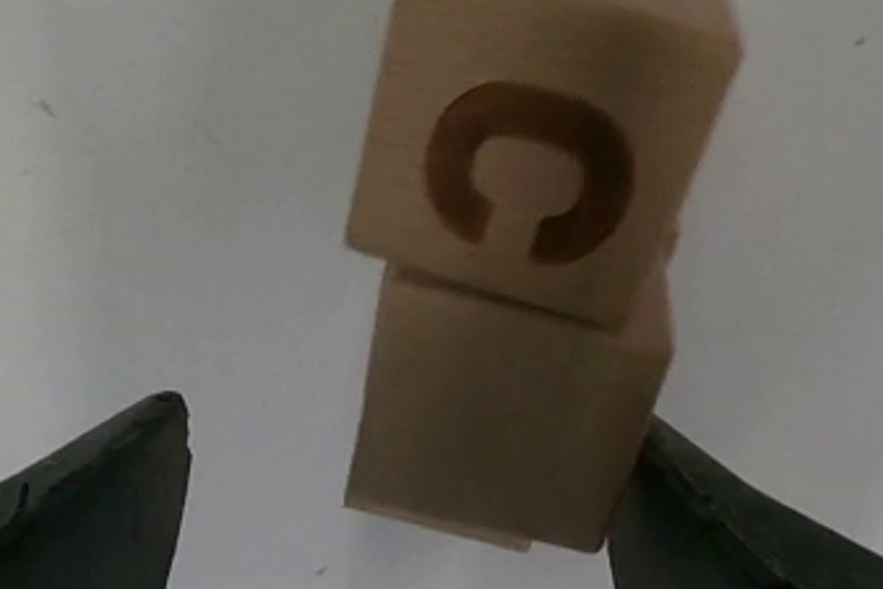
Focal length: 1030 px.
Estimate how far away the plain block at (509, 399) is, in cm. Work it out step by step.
True size ≈ 3.0 cm
Endpoints: (368, 376), (648, 423)
Apparent size = √((648 − 368)² + (423 − 376)²) = 284 px
Distance = focal length × true size / apparent size = 1030 × 3.0 / 284 = 10.9 cm
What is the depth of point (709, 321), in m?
0.216
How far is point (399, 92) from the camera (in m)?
0.091
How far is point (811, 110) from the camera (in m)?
0.191
